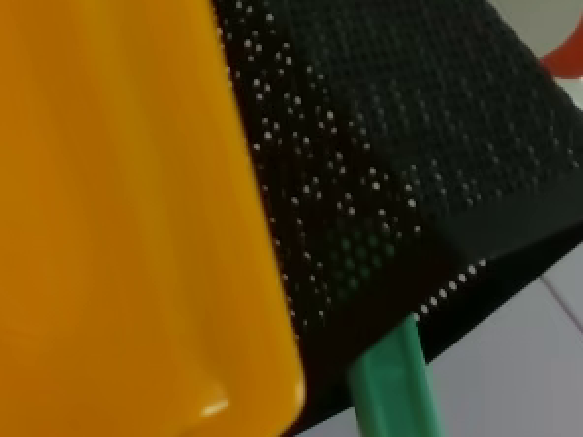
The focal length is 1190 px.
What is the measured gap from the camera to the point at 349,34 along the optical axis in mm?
209

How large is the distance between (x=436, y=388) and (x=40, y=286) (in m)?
0.320

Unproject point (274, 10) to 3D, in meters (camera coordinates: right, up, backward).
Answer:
(-0.003, 0.035, -0.202)

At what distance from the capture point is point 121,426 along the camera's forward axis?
0.125 meters

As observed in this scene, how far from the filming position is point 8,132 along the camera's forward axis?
0.127 metres

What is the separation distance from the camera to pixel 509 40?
0.787ft

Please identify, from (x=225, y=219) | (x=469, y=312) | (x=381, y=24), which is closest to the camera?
(x=225, y=219)

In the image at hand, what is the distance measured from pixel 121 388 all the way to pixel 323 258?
3.10 inches

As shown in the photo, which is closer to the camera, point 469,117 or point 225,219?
point 225,219

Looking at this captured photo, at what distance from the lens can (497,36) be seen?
0.780ft

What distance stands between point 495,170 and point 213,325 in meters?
0.100

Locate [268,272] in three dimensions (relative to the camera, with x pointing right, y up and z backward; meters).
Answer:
(-0.002, -0.005, -0.116)

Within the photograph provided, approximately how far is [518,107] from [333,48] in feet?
0.135

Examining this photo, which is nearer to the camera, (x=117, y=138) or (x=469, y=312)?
(x=117, y=138)

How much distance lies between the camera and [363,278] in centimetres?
19.3

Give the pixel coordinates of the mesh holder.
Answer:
(400,148)

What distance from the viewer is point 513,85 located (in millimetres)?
229

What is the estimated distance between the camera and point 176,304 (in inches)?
4.62
